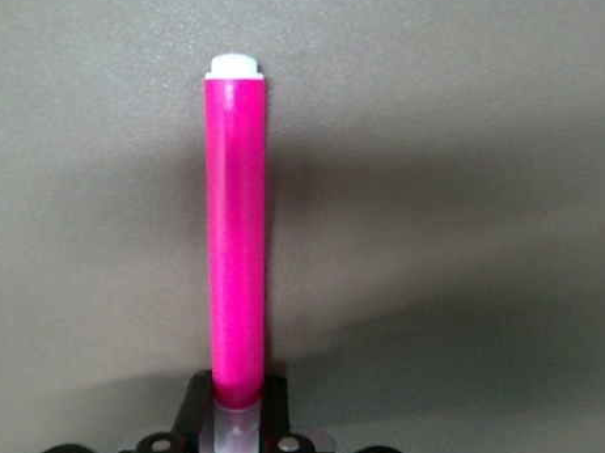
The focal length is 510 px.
- Next, the distance between point [43, 215] and the magenta barrel near [236, 252]. I need it in cm. Round it. Answer in JSON.
- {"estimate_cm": 6}
- Next, the distance between point [593, 406] and point [579, 180]. I need it in cm. Round it. Answer in JSON.
- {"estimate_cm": 7}
- Next, the distance between point [346, 235] and point [190, 160]. I need it in cm. Round it. Answer in JSON.
- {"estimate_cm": 5}
- Next, the distance between point [16, 197] and point [244, 142]. I need it in cm. Round it. Answer in JSON.
- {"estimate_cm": 7}
